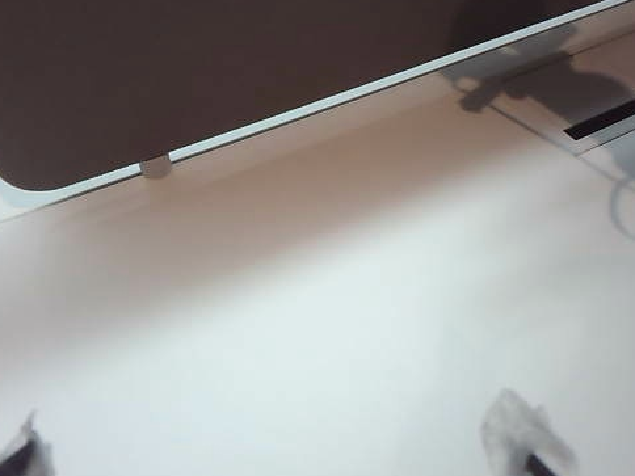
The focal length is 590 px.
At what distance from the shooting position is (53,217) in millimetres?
439

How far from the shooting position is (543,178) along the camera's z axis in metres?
0.471

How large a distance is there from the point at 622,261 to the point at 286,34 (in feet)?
0.939

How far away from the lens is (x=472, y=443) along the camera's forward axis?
338 millimetres

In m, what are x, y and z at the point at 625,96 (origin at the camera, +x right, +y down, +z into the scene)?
(0.281, -0.130, 0.539)

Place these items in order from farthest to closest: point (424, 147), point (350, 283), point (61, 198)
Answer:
point (424, 147), point (61, 198), point (350, 283)

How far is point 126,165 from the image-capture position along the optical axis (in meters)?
0.433

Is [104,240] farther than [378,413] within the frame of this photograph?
Yes

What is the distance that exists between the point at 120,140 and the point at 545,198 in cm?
31.7

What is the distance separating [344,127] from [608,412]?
29.2 cm

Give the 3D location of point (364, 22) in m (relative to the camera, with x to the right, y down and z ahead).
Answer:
(0.035, -0.162, 0.446)

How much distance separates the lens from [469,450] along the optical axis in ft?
1.099

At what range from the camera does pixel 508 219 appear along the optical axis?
0.444 m

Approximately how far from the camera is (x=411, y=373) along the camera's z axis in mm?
364

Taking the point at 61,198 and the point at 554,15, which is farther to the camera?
the point at 554,15

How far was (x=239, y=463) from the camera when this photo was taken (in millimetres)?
330

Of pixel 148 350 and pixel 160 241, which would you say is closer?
pixel 148 350

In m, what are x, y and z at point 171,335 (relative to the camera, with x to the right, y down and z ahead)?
(-0.092, 0.061, 0.379)

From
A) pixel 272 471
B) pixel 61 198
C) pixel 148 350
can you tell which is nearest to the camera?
pixel 272 471

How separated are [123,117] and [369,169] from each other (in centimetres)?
18.8

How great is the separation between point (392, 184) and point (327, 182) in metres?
0.052

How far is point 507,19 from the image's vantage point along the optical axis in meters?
0.527

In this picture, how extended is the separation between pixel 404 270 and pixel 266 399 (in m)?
0.130
